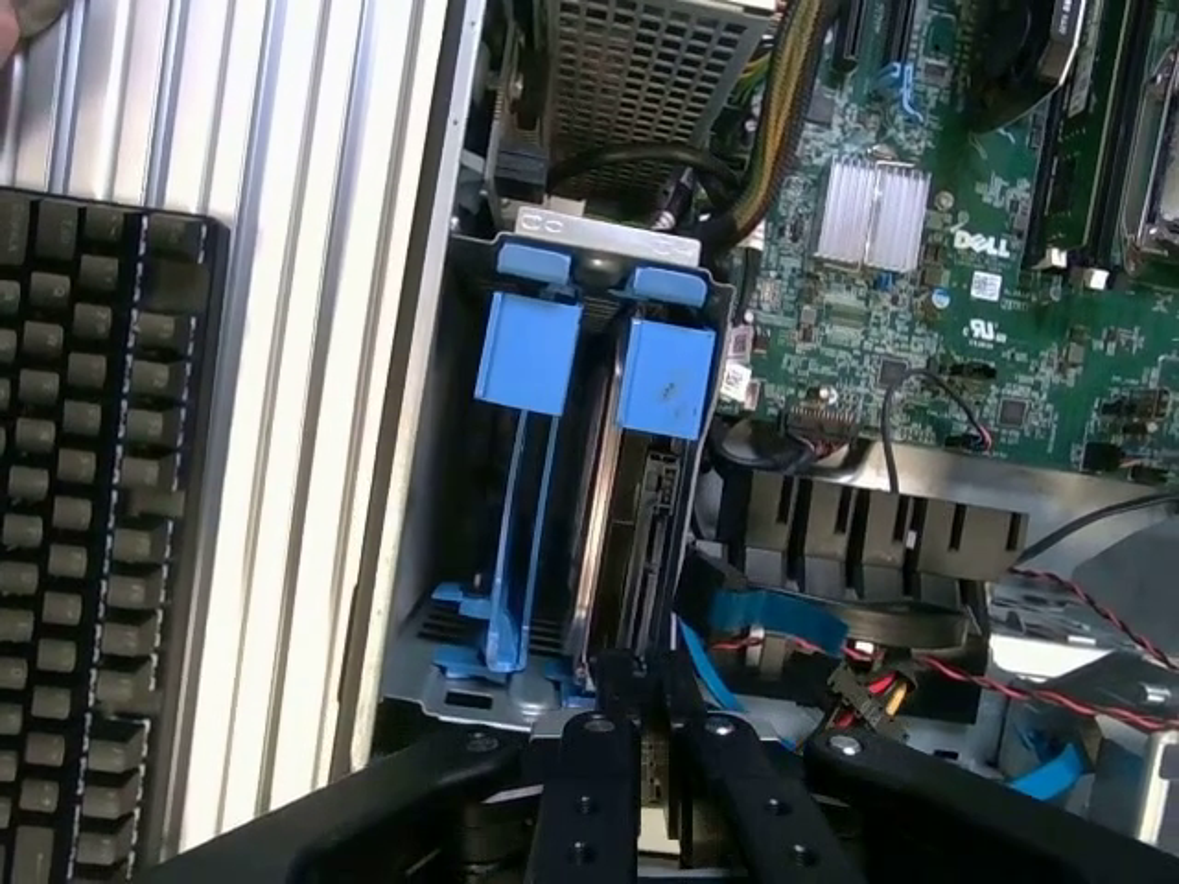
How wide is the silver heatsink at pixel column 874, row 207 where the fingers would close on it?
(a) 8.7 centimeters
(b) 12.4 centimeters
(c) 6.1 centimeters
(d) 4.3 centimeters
d
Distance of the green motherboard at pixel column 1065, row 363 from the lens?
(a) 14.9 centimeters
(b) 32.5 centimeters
b
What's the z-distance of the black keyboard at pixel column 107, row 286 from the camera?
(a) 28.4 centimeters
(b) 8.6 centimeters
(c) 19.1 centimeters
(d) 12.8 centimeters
a
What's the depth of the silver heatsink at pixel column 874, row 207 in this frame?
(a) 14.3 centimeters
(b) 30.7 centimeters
b
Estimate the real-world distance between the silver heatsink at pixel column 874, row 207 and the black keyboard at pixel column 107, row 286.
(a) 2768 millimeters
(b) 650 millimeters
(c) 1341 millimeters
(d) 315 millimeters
d
